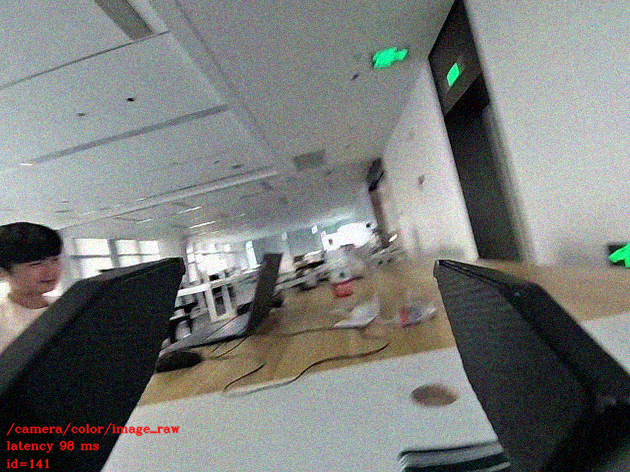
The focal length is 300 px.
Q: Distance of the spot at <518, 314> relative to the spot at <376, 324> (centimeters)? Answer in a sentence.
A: A straight line from the spot at <376, 324> to the spot at <518, 314> would be 59.7 centimetres long.
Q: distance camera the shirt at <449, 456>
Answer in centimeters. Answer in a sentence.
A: The shirt at <449, 456> sits 23.7 centimetres from the camera.
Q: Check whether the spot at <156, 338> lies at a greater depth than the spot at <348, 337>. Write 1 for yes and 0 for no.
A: 0
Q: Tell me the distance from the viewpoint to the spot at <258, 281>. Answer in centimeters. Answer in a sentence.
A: The camera depth at the spot at <258, 281> is 90.1 centimetres.
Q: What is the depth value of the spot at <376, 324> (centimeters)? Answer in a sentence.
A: The spot at <376, 324> has a depth from the camera of 62.9 centimetres.
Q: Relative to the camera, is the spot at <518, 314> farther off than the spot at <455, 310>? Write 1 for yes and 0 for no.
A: 0
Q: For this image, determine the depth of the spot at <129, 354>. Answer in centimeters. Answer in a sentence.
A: The depth of the spot at <129, 354> is 6.7 centimetres.
